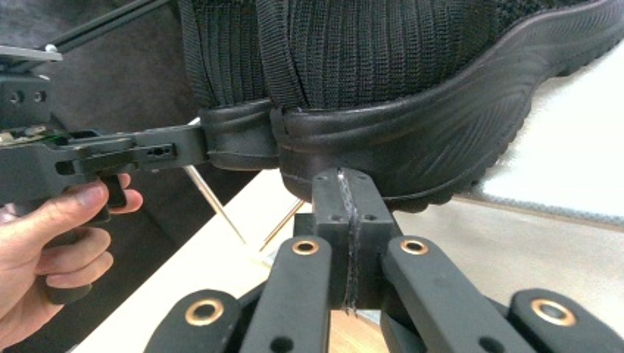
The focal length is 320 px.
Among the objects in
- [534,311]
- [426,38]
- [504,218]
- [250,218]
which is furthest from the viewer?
[250,218]

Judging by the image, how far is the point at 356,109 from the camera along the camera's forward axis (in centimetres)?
12.6

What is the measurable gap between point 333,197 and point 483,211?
31.2 cm

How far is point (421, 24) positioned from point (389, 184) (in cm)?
6.3

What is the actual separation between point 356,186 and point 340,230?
0.072 feet

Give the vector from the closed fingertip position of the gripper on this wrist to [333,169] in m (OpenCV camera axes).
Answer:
(0.000, -0.009, 0.023)

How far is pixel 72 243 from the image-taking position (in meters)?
0.195

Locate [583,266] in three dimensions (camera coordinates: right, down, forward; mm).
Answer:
(224, 75, 261)

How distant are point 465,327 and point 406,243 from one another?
0.96 inches

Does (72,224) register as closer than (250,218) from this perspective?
Yes

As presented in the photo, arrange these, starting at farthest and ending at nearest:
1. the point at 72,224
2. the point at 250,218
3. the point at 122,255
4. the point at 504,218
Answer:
the point at 122,255
the point at 250,218
the point at 504,218
the point at 72,224

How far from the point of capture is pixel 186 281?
1.570ft

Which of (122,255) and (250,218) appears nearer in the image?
(250,218)

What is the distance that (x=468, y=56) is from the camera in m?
0.121

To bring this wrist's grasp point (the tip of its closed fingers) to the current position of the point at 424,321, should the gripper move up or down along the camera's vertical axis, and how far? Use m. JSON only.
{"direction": "down", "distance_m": 0.017}

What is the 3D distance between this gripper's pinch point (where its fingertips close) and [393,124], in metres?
0.037

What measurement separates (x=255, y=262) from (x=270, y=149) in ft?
0.965

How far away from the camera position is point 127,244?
118.3 cm

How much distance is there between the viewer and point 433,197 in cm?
13.4

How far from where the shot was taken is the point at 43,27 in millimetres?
906

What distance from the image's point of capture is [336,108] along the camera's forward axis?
133 mm

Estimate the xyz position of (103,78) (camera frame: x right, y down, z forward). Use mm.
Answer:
(-667, -313, 1020)

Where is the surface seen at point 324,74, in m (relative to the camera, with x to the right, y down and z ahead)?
(0.005, -0.042, 0.131)

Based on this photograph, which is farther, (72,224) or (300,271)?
(72,224)

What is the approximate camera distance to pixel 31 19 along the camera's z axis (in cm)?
89.1

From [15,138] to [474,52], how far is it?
0.245 meters

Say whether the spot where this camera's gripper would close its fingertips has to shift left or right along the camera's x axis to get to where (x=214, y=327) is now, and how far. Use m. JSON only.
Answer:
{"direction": "left", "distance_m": 0.024}
